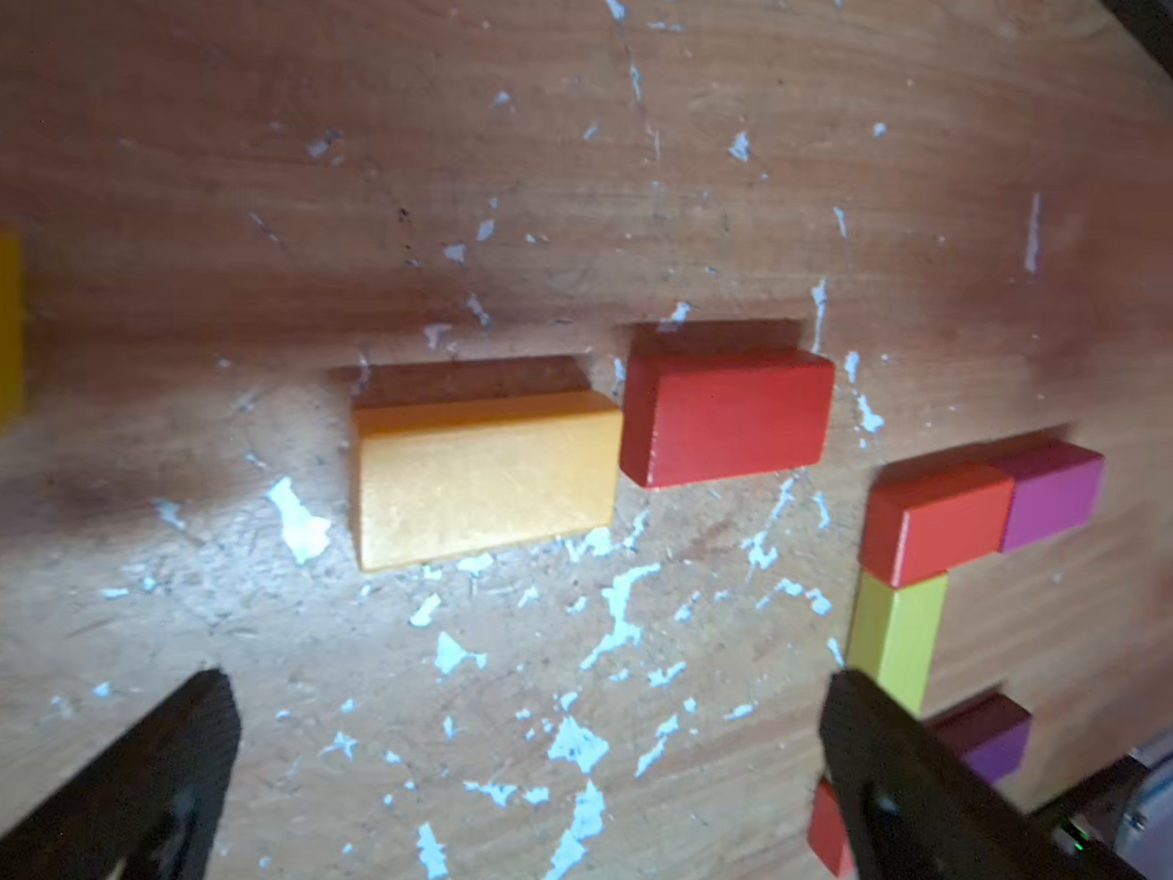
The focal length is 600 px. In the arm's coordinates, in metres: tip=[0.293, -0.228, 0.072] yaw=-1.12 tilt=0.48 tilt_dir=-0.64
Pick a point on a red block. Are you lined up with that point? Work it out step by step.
Red block: pixel (728, 418)
Spot straight below the gripper: (450, 568)
Error right in the picture ~ 0.074 m
Error up in the picture ~ 0.021 m
Picture right, in the arm's axes = (cos(yaw), sin(yaw)) = (cos(-1.12), sin(-1.12)) = (0.436, -0.900)
Picture up, in the arm's axes = (-sin(yaw), cos(yaw)) = (0.900, 0.436)
Move = error right * picture right + error up * picture up = 0.074 * (0.436, -0.900) + 0.021 * (0.900, 0.436) = (0.051, -0.057) m
Target = tip + move = (0.293, -0.228) + (0.051, -0.057) = (0.344, -0.285) m
Length of the move = sqrt(0.051**2 + (-0.057)**2) = 0.076 m
Lined up (within 0.02 m)? 0.076 >= 0.02, so no
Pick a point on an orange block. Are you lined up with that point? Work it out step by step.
Orange block: pixel (485, 475)
Spot straight below the gripper: (450, 568)
Error right in the picture ~ 0.008 m
Error up in the picture ~ 0.018 m
Picture right, in the arm's axes = (cos(yaw), sin(yaw)) = (cos(-1.12), sin(-1.12)) = (0.436, -0.900)
Picture up, in the arm's axes = (-sin(yaw), cos(yaw)) = (0.900, 0.436)
Move = error right * picture right + error up * picture up = 0.008 * (0.436, -0.900) + 0.018 * (0.900, 0.436) = (0.020, 0.001) m
Target = tip + move = (0.293, -0.228) + (0.020, 0.001) = (0.313, -0.227) m
Length of the move = sqrt(0.020**2 + 0.001**2) = 0.02002 m
Lined up (within 0.02 m)? 0.02002 >= 0.02, so no
